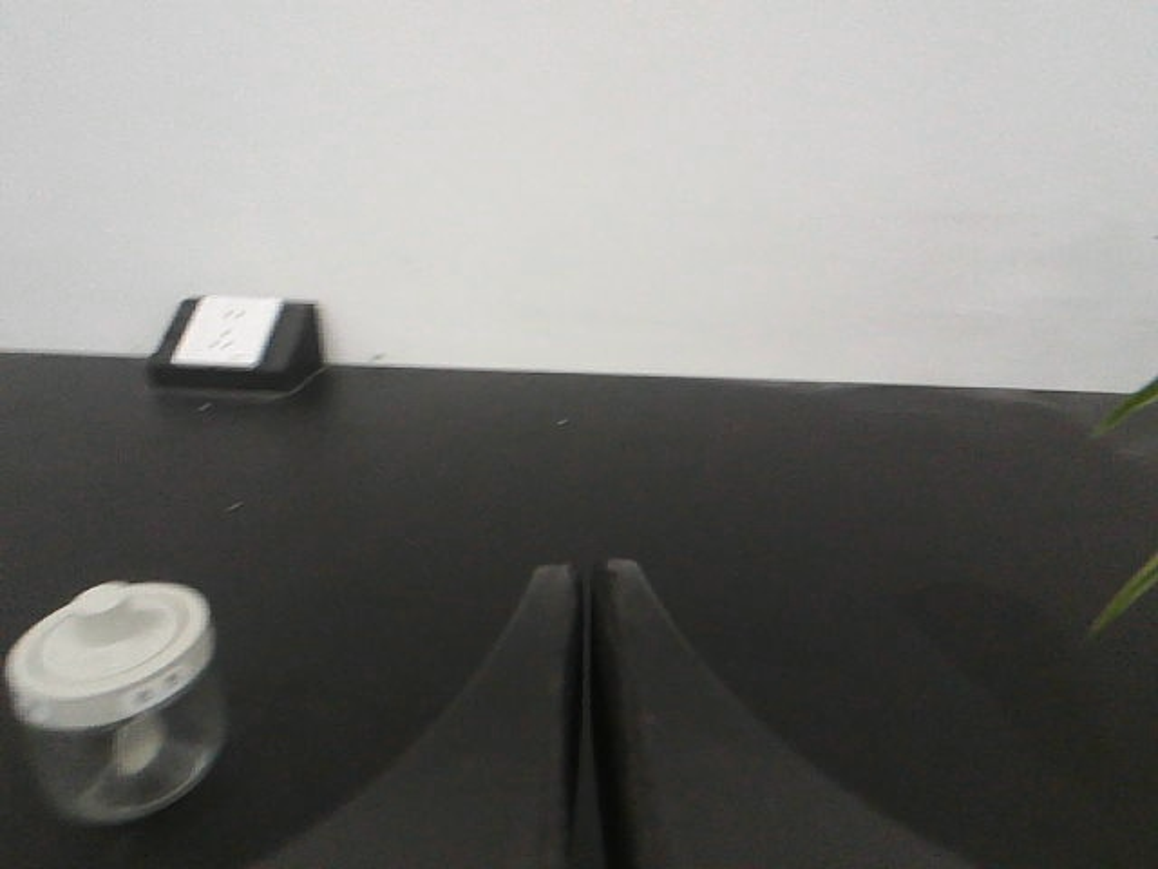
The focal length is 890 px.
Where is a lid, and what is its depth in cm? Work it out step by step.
Position in the image: (111, 656)
Edges: (93, 588), (126, 718)
Apparent size = √((126 − 93)² + (718 − 588)²) = 134 px
Physical size ≈ 6.1 cm
Depth = focal length × physical size / apparent size = 890 × 6.1 / 134 = 40.5 cm
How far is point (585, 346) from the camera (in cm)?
91.5
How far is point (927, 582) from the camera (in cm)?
57.9
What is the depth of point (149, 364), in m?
0.89
